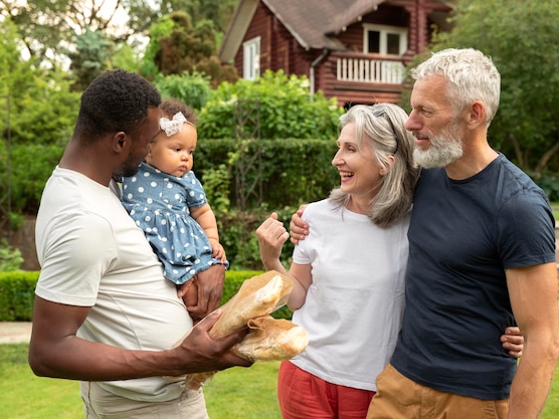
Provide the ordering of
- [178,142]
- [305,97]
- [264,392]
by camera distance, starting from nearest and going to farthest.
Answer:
[178,142], [264,392], [305,97]

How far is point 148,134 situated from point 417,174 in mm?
1092

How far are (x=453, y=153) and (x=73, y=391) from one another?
15.3ft

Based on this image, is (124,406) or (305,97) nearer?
(124,406)

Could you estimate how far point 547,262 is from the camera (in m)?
1.96

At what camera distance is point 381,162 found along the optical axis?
243 centimetres

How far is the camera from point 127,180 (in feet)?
7.14

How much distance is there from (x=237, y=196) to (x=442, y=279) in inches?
303

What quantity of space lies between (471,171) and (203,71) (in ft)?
49.0

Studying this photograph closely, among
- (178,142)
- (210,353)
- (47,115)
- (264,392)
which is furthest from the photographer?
(47,115)

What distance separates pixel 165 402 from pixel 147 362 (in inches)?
13.9

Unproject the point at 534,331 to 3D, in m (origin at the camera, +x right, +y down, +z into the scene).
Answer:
(0.75, 0.36, 1.98)

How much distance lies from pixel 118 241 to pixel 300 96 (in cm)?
884

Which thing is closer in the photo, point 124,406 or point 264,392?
point 124,406

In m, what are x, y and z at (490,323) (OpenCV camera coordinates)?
(0.67, 0.36, 2.13)

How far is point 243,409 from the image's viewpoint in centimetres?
529

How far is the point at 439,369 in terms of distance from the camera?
2.18 metres

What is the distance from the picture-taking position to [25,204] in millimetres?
12242

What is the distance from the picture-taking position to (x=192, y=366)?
1665mm

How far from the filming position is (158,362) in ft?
5.46

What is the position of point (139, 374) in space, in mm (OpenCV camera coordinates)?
(-349, 410, 1661)

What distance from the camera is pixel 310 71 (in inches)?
746

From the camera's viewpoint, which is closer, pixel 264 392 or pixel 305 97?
pixel 264 392
